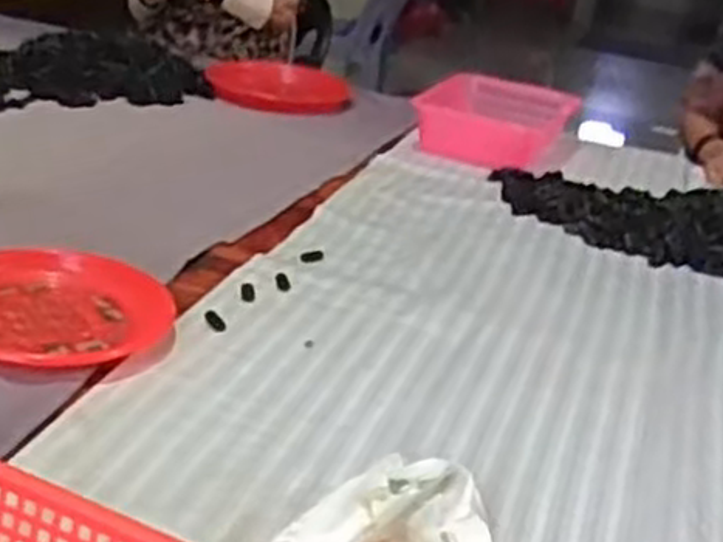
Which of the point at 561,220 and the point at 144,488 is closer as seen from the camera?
the point at 144,488

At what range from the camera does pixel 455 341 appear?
1058 mm

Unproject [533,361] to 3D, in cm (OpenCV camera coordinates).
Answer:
(15.6, 8.4, 104.6)

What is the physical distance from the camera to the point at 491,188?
148.7cm

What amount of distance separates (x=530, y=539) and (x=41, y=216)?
2.131 feet

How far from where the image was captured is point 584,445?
92.1cm

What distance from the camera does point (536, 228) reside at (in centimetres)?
137.9

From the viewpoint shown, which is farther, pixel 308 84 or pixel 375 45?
pixel 375 45

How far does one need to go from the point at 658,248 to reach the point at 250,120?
60.9 centimetres

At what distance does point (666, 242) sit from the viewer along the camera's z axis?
1355 millimetres

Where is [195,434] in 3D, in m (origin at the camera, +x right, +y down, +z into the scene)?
(-0.127, 0.125, 0.833)

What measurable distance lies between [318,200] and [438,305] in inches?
12.16

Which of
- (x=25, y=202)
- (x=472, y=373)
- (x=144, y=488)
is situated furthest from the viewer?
(x=25, y=202)

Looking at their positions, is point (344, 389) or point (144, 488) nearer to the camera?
point (144, 488)

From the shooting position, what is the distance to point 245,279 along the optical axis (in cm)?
109.3

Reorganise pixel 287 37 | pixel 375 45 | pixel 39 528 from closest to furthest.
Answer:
pixel 39 528 < pixel 287 37 < pixel 375 45

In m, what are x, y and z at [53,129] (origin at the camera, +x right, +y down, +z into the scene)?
(-0.415, -0.192, 1.454)

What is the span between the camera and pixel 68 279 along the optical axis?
97.7cm

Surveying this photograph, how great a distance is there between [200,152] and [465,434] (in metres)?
0.741

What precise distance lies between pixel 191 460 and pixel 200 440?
0.088ft

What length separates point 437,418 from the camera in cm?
92.5

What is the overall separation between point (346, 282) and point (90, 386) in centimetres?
34.3

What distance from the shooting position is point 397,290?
3.741ft
